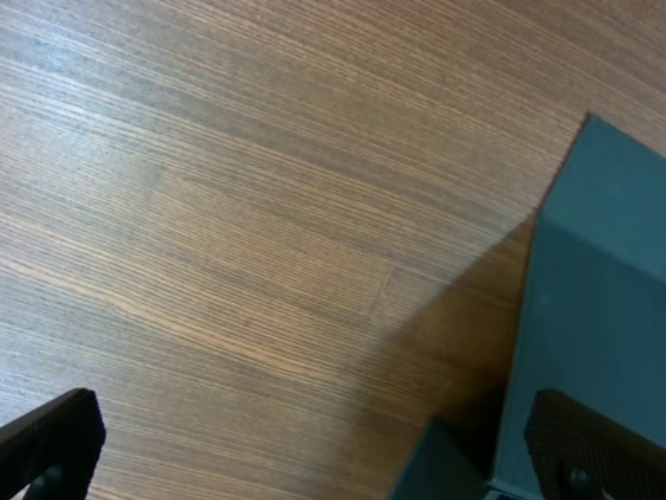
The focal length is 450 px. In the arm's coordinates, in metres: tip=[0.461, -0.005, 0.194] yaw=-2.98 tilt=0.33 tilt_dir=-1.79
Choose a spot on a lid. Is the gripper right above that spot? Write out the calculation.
Lid: pixel (637, 290)
Going straight down, the gripper lands at: (276, 257)
Offset right in the picture ≈ 0.265 m
Offset up in the picture ≈ -0.027 m
Picture right, in the arm's axes = (cos(yaw), sin(yaw)) = (cos(-2.98), sin(-2.98)) = (-0.987, -0.161)
Picture up, in the arm's axes = (-sin(yaw), cos(yaw)) = (0.161, -0.987)
Move = offset right × picture right + offset up × picture up = 0.265 × (-0.987, -0.161) + (-0.027) × (0.161, -0.987) = (-0.266, -0.016) m
New position = tip + move = (0.461, -0.005) + (-0.266, -0.016) = (0.195, -0.021) m
Distance to move = √((-0.266)² + (-0.016)²) = 0.266 m
Lined up (within 0.02 m)? 0.266 ≥ 0.02, so no
